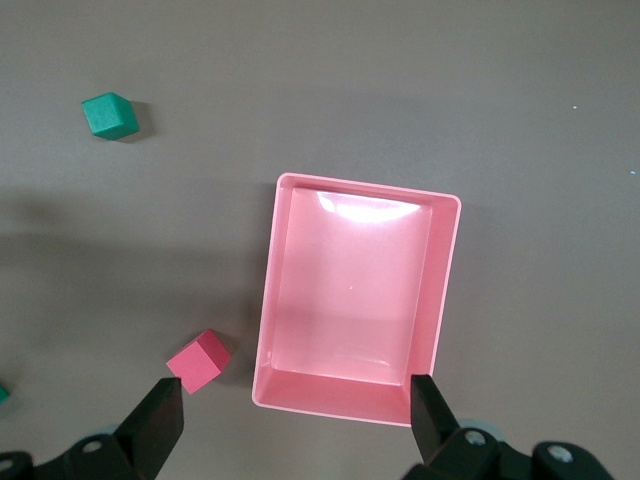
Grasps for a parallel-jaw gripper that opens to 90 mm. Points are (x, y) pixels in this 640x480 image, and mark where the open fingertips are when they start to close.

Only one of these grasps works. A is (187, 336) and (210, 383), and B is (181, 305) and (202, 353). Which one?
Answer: A

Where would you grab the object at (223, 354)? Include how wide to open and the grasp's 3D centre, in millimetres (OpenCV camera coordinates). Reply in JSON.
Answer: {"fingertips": [[173, 350], [228, 367]], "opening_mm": 90, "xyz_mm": [-188, 182, 595]}

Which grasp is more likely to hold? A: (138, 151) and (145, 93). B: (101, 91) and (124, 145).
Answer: B

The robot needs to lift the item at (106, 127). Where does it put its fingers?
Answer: [[108, 143], [120, 92]]

